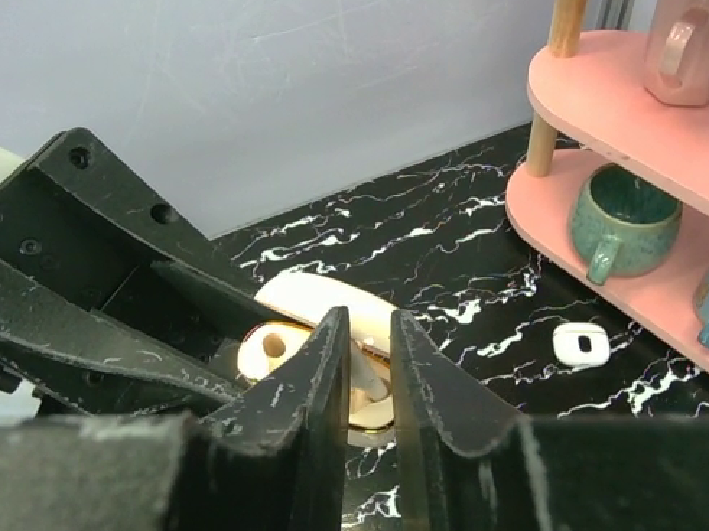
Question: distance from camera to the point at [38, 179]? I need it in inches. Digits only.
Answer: 7.5

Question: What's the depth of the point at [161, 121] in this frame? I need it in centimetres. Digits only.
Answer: 62.6

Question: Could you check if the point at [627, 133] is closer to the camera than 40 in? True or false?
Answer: True

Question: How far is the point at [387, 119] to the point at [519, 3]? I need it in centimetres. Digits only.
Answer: 21.9

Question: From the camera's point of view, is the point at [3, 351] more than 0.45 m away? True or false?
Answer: False

